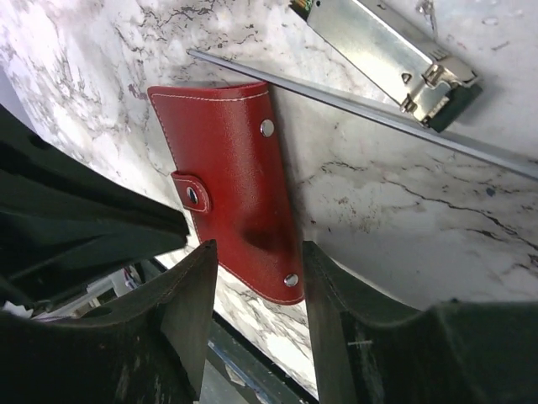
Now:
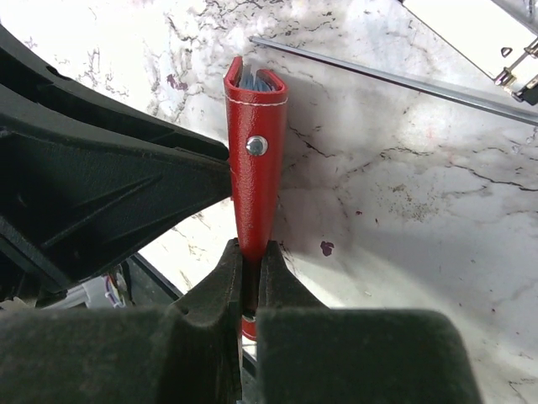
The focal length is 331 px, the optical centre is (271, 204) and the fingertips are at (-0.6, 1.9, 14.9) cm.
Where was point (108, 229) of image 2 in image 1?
[71, 266]
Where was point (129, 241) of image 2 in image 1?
[91, 270]
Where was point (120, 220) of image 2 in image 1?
[81, 258]
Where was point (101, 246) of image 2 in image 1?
[66, 272]
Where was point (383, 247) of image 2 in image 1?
[339, 254]
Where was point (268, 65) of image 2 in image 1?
[209, 77]
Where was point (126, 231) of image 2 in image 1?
[88, 265]
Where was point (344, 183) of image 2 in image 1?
[295, 194]
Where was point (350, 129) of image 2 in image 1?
[290, 142]
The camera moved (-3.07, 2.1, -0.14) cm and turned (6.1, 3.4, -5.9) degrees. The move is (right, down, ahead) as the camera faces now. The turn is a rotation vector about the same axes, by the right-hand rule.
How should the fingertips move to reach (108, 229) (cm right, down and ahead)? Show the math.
Match in image 1: (71, 266)
Lens distortion: small
Corrected for the turn = (71, 266) rotated by (-6.1, -3.4, 5.9) degrees = (30, 283)
Shift in x = 30 - 108 = -78 px
Pixels from centre = 30 - 271 = -241 px
Depth = (focal length × move right - pixels from centre × move ahead) / shift = (331 × (-3.07) - (-241) × (-0.14)) / (-78) = (-1016.17 - 33.74) / (-78) = -1049.91 / (-78) = 13.5 cm
Right of the camera = (x - centre x) × depth / focal length = (108 - 271) × 13.5 / 331 = -6.6 cm
Down from the camera = (y - centre y) × depth / focal length = (229 - 204) × 13.5 / 331 = 1.0 cm
From the fingertips = (right, down, depth) - fingertips = (-6.6, 1.0, 13.5) - (-0.6, 1.9, 14.9) = (-6.0, -0.9, -1.4) cm
Would the fingertips close on that exact spot? no
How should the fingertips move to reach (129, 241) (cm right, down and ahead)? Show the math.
Match in image 1: (91, 270)
Lens distortion: small
Corrected for the turn = (91, 270) rotated by (-6.1, -3.4, 5.9) degrees = (52, 289)
Shift in x = 52 - 129 = -77 px
Pixels from centre = 52 - 271 = -219 px
Depth = (focal length × move right - pixels from centre × move ahead) / shift = (331 × (-3.07) - (-219) × (-0.14)) / (-77) = (-1016.17 - 30.66) / (-77) = -1046.83 / (-77) = 13.6 cm
Right of the camera = (x - centre x) × depth / focal length = (129 - 271) × 13.6 / 331 = -5.8 cm
Down from the camera = (y - centre y) × depth / focal length = (241 - 204) × 13.6 / 331 = 1.5 cm
From the fingertips = (right, down, depth) - fingertips = (-5.8, 1.5, 13.6) - (-0.6, 1.9, 14.9) = (-5.2, -0.4, -1.3) cm
Would the fingertips close on that exact spot? no
